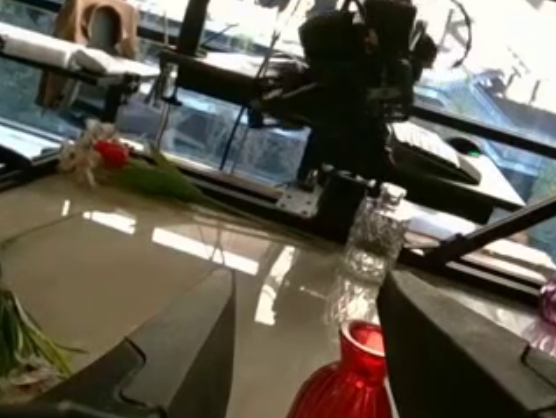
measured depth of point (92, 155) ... 762 millimetres
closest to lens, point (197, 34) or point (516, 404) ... Point (516, 404)
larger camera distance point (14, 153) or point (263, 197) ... Point (263, 197)
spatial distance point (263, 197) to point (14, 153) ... 348 millimetres
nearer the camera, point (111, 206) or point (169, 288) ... Point (169, 288)
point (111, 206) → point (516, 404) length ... 656 millimetres
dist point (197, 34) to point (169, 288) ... 817 millimetres
